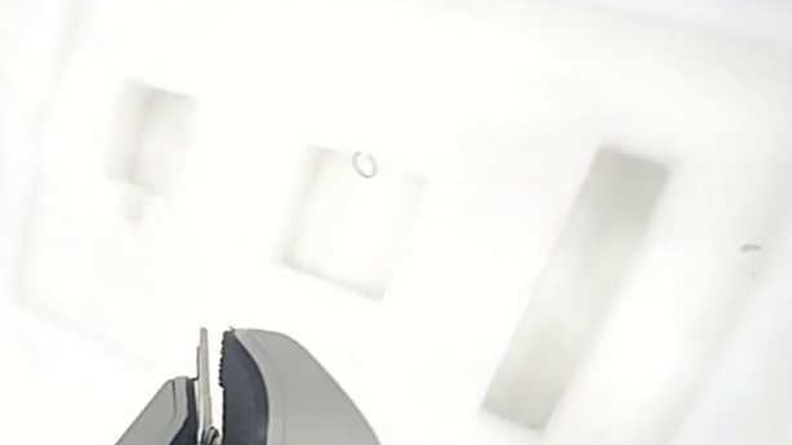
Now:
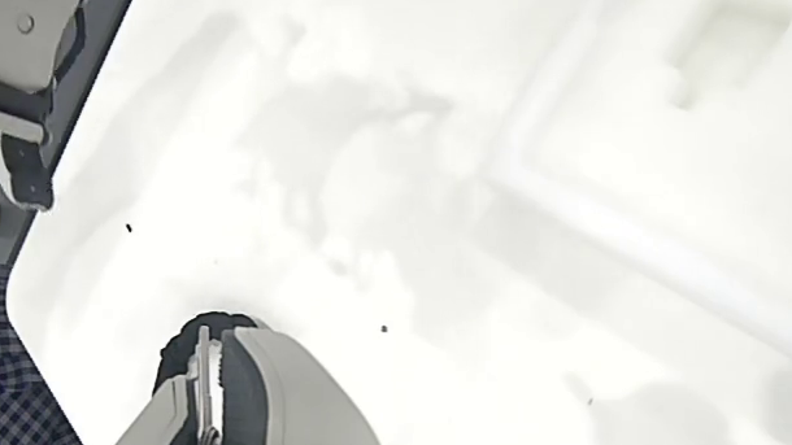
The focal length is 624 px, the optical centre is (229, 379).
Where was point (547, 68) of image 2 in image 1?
[4, 195]
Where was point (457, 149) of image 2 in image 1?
out of view
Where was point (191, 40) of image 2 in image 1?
out of view
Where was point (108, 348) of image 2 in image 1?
out of view
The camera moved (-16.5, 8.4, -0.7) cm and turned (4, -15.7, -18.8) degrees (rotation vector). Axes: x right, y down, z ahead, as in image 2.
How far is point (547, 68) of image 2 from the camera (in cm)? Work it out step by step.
Same point in image 1: (4, 195)
Lens distortion: too large to triangulate
Estimated depth ≈ 32.3 cm
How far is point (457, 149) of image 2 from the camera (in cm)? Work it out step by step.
Same point in image 1: out of view, so can't triangulate
Estimated depth ≈ 39.8 cm
